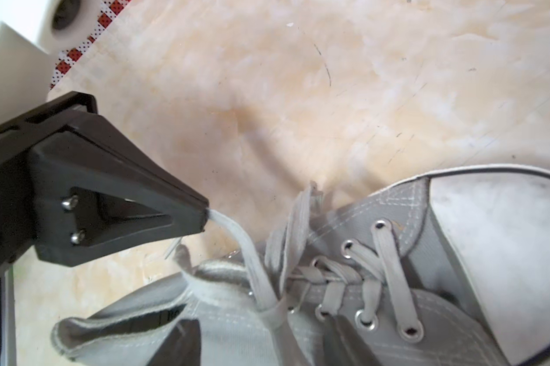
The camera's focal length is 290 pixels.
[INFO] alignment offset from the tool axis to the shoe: 8.3 cm to the right, 0.7 cm up
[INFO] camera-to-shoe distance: 11.3 cm
